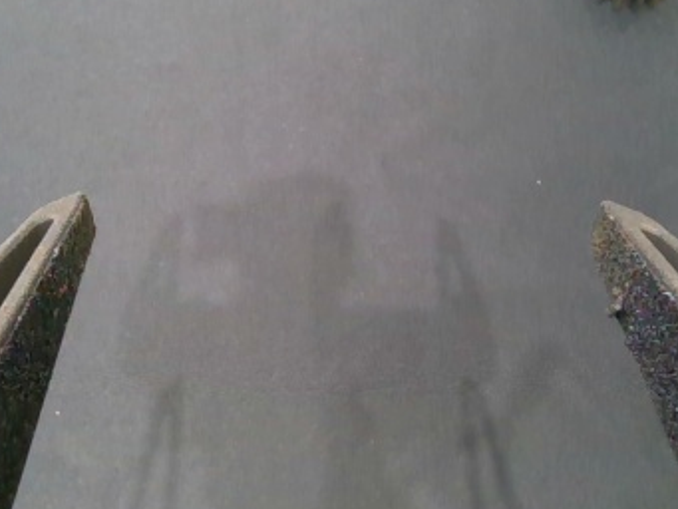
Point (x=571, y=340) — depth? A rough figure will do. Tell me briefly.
About 0.24 meters.
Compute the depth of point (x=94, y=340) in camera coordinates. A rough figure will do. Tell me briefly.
Close to 0.23 meters.
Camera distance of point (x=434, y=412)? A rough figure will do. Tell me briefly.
It's about 0.23 meters away.
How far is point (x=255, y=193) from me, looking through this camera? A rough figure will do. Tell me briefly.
Close to 0.26 meters.
